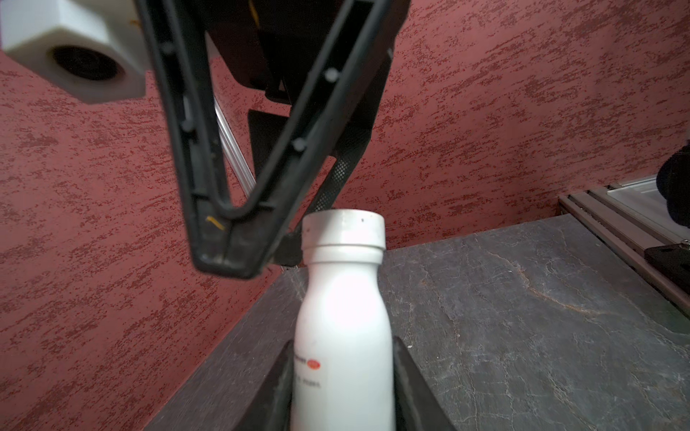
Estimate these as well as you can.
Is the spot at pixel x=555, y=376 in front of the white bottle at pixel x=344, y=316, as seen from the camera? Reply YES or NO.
NO
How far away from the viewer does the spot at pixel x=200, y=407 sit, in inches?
Looks like 15.5in.
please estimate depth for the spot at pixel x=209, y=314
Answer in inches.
I'd say 22.3in.
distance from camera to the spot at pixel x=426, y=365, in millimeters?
About 301mm from the camera.
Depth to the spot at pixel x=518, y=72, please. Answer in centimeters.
About 45.0cm.
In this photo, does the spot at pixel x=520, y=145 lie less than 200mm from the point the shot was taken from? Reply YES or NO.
NO
